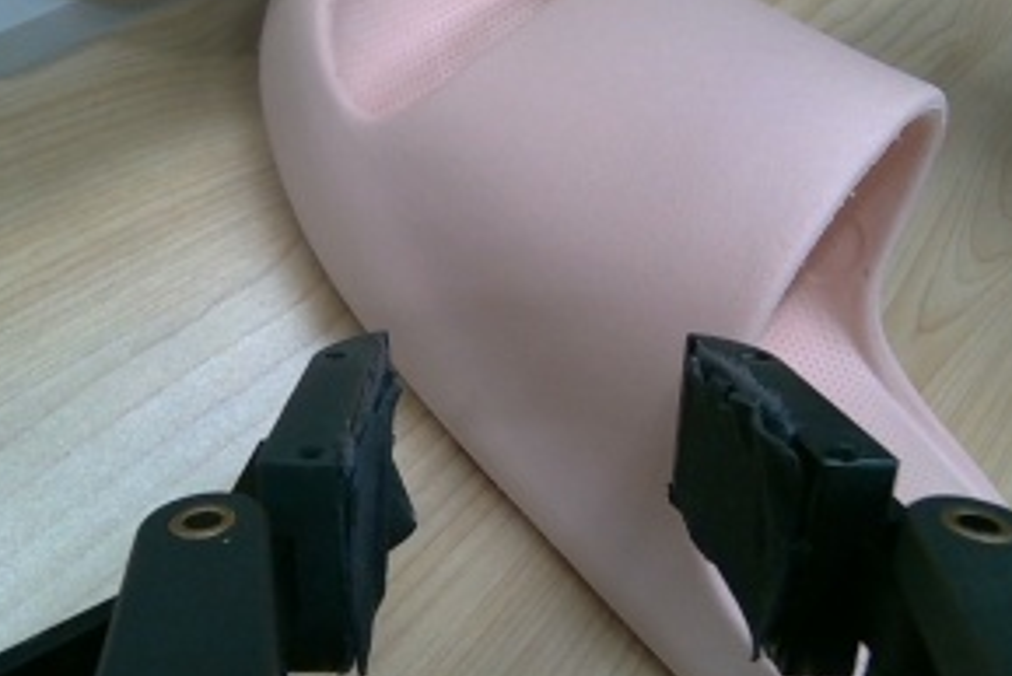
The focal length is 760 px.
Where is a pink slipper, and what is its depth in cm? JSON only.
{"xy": [604, 166], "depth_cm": 13.1}
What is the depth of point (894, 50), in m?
0.283
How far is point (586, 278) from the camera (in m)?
0.130
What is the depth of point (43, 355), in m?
0.148
